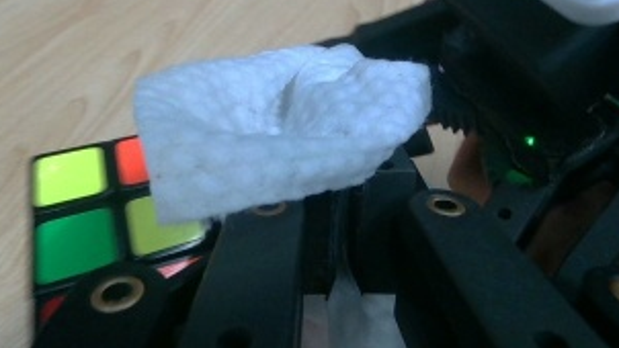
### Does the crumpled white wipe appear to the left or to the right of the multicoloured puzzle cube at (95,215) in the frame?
Right

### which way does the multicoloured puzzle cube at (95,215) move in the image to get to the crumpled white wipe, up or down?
Up

